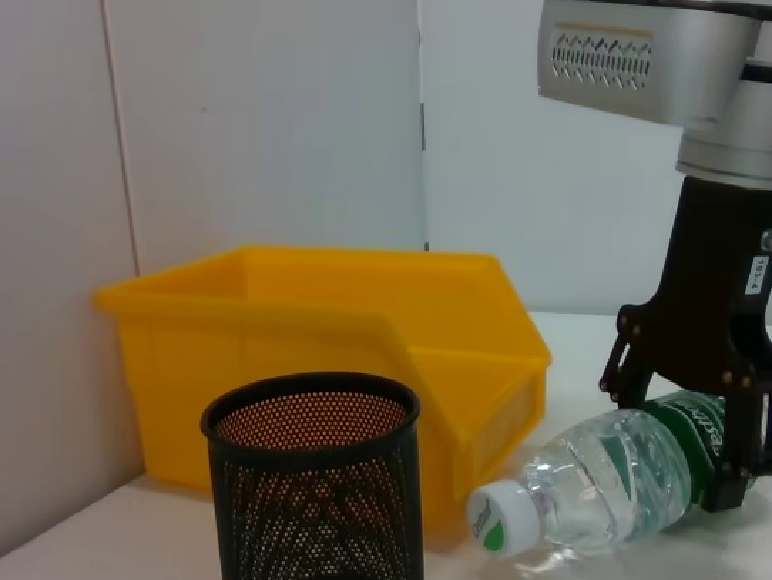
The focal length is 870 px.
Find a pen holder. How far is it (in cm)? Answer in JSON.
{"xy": [316, 542], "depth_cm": 30.7}
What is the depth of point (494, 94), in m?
0.807
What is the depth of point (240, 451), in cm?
29.9
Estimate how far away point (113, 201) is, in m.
0.501
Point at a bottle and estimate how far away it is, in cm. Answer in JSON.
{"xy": [598, 486], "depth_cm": 38.0}
